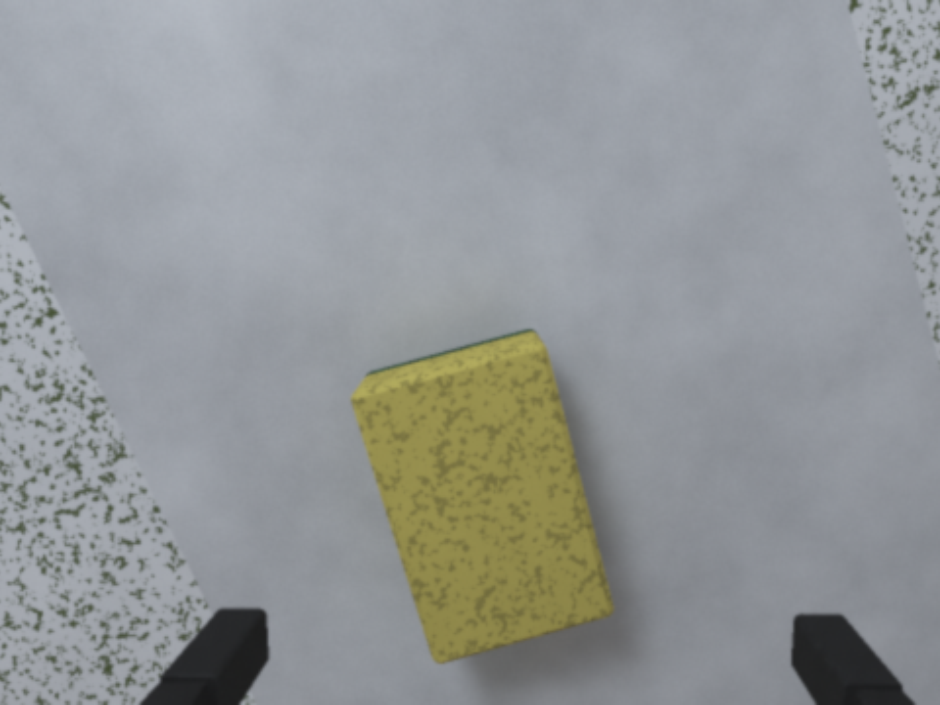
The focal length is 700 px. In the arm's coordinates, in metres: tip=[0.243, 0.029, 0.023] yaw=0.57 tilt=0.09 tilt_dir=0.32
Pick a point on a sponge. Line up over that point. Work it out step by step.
Sponge: pixel (482, 494)
Where the gripper would land: (510, 511)
Offset right in the image ≈ -0.008 m
Offset up in the image ≈ 0.005 m
Image right, in the arm's axes = (cos(yaw), sin(yaw)) = (cos(0.57), sin(0.57)) = (0.842, 0.540)
Image up, in the arm's axes = (-sin(yaw), cos(yaw)) = (-0.540, 0.842)
Move = offset right · image right + offset up · image up = -0.008 · (0.842, 0.540) + 0.005 · (-0.540, 0.842) = (-0.009, 0.000) m
Goal = tip + move = (0.243, 0.029) + (-0.009, 0.000) = (0.234, 0.029) m
Distance to move = √((-0.009)² + 0.000²) = 0.009 m
Already lined up (within 0.02 m)? 0.009 < 0.02, so yes
